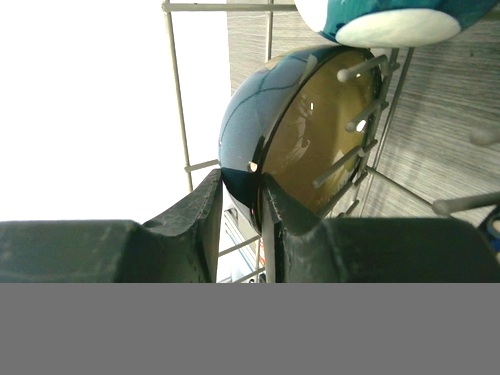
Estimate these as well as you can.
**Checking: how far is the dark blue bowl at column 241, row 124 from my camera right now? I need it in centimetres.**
Somewhere near 12.9 centimeters.

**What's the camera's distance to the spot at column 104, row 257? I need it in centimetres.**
3.1 centimeters or so.

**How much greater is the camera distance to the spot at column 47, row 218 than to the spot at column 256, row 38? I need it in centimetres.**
Approximately 14.4 centimeters.

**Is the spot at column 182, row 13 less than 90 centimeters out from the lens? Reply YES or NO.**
YES

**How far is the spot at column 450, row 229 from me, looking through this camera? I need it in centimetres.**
3.3 centimeters, roughly.

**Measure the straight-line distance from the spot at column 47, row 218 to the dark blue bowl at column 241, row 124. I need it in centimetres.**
58.2 centimeters or so.

